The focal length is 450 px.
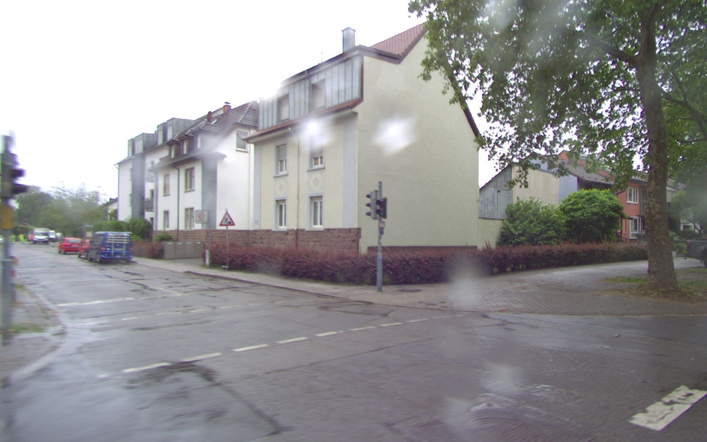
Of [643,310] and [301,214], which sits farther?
[301,214]

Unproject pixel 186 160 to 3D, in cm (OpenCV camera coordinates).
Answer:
(-1260, -443, 3455)

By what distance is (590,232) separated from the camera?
2858 centimetres

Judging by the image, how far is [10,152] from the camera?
8.20m

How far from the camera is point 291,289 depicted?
568 inches

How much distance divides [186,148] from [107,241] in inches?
446

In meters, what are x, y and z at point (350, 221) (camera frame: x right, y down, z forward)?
(-0.12, 0.04, 20.78)

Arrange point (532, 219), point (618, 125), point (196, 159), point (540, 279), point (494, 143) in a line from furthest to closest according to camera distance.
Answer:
point (196, 159), point (532, 219), point (618, 125), point (494, 143), point (540, 279)

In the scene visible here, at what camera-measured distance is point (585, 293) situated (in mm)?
11744

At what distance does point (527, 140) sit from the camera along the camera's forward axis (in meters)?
15.5

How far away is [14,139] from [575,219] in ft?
97.9

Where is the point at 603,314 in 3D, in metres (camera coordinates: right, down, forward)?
(5.24, 1.88, 9.05)

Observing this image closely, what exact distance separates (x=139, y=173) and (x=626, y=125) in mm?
43885

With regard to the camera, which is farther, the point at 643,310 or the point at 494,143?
the point at 494,143

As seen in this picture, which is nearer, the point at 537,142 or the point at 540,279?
the point at 540,279

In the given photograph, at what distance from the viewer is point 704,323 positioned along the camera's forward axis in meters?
7.67

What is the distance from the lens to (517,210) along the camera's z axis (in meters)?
29.5

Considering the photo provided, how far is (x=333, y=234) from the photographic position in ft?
71.0

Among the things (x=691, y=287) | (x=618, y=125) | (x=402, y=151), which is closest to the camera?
(x=691, y=287)

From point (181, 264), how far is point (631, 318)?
930 inches

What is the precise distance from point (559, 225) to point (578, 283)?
1540 cm

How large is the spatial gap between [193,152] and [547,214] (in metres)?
25.9

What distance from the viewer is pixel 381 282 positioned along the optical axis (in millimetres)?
13468
